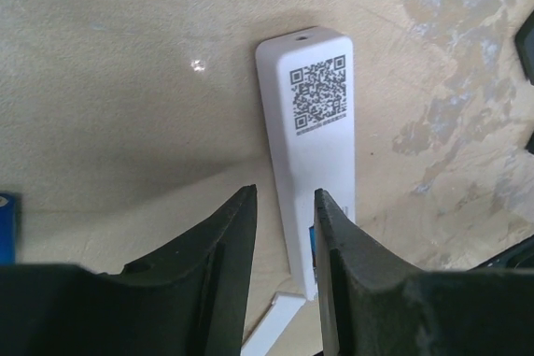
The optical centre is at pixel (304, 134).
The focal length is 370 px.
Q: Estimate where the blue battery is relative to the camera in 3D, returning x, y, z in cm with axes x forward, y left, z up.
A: (11.5, 9.5, -2.1)
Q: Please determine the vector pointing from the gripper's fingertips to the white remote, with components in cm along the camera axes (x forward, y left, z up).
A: (-1.4, -0.9, 5.0)
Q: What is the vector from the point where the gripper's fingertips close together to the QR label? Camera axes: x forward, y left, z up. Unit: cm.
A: (-0.7, -1.4, 4.3)
